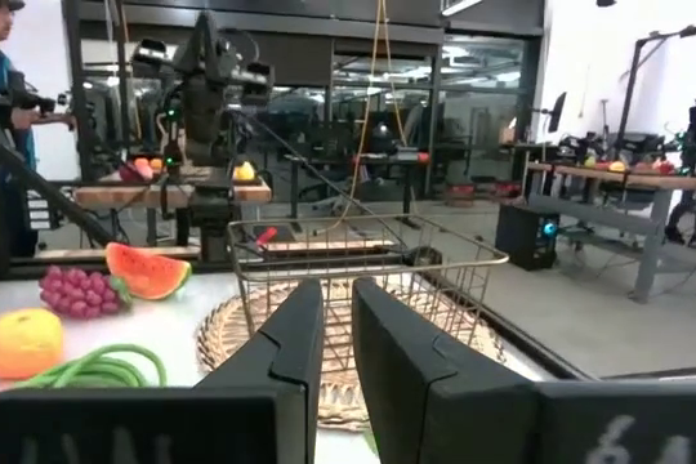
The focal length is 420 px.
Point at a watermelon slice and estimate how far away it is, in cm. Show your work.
Position in the image: (155, 275)
Endpoints: (138, 297), (149, 255)
Size in pixels = √((149 − 138)² + (297 − 255)²) = 43 px
True size ≈ 6.6 cm
Depth = focal length × true size / size in pixels = 420 × 6.6 / 43 = 64.5 cm
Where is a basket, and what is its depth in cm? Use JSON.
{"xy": [357, 246], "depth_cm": 85.3}
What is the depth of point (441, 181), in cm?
498.5
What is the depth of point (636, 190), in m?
2.955
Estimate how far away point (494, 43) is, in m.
4.715
